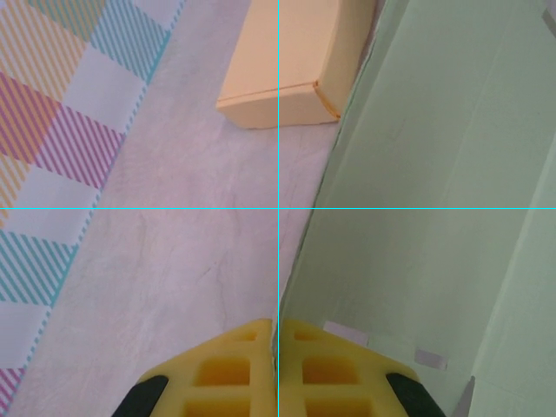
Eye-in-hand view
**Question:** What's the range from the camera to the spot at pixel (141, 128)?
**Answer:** about 44.8 centimeters

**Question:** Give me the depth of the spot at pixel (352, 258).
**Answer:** about 9.9 centimeters

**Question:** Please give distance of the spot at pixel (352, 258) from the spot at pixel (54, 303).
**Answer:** about 51.4 centimeters

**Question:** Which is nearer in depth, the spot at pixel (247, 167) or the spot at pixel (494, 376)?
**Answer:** the spot at pixel (494, 376)

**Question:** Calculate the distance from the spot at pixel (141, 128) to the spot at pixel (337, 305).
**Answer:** about 42.2 centimeters

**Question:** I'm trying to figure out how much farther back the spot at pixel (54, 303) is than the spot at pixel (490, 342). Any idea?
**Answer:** about 34.0 centimeters

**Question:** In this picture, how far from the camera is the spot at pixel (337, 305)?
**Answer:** about 9.7 centimeters

